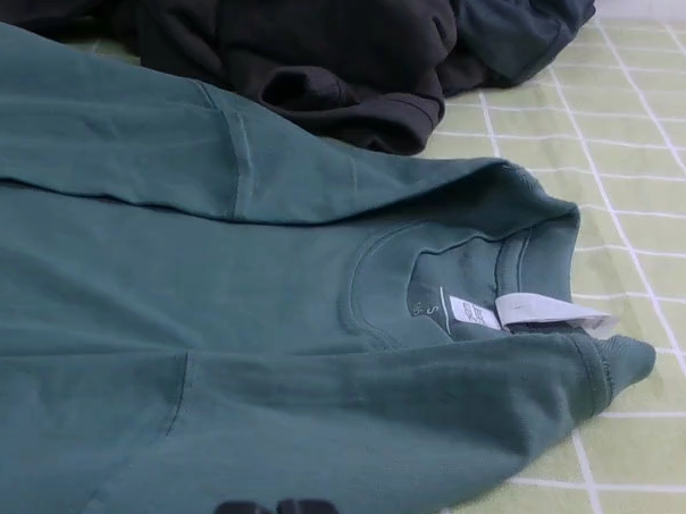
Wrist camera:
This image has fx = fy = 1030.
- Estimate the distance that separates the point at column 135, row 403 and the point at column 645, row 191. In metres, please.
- Close to 0.295 m.
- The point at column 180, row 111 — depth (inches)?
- Roughly 20.4 in from the viewpoint.
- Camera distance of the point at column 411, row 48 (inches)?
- 21.8 in or so.
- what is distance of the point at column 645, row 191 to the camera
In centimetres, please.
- Approximately 53.0 cm.
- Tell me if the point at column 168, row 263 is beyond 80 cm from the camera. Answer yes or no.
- no
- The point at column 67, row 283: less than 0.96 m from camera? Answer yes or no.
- yes
